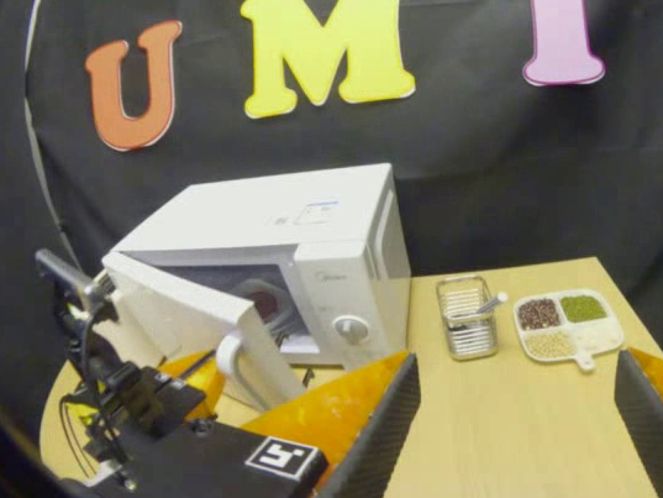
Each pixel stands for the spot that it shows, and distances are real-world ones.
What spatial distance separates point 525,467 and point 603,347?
0.771ft

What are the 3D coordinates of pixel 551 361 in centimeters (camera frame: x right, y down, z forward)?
(29.1, 19.1, 47.2)

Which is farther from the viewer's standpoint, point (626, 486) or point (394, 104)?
point (394, 104)

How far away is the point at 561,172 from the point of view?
2.317 ft

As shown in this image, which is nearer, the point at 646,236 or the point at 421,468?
the point at 421,468

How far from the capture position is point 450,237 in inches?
33.64

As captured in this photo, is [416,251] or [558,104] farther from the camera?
[416,251]

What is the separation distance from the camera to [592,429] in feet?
1.164

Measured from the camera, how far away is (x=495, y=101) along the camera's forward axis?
675 millimetres

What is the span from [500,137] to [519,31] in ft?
0.839

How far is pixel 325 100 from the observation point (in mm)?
774

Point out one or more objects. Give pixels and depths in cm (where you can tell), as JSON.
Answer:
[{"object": "door", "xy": [183, 320]}, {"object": "microwave", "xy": [288, 215], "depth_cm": 55.5}, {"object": "wire basket", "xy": [467, 316]}]

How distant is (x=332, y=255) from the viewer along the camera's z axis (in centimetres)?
43.6

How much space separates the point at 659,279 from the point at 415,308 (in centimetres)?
71.0

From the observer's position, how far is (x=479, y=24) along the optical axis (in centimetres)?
61.1

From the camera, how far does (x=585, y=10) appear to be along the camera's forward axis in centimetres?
51.3

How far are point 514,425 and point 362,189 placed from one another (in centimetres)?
44.2

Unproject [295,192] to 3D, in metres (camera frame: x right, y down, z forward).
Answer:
(-0.063, -0.103, 0.654)
